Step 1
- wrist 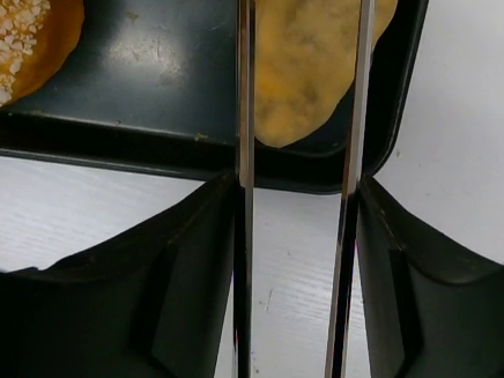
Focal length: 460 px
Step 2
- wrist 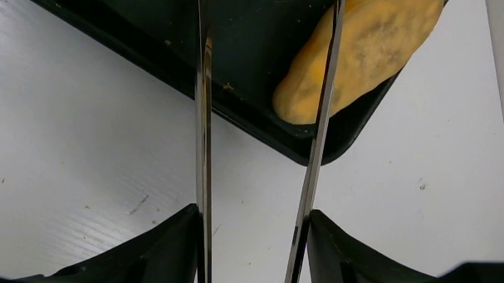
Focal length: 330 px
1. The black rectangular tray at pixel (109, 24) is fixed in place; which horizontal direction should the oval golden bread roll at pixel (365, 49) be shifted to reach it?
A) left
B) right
A
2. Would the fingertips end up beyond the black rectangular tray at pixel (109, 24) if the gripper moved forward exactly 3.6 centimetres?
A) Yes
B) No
B
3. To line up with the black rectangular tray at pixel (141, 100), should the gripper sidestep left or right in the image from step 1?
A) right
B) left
B
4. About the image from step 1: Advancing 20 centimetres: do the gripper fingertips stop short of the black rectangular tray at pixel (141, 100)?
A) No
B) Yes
A
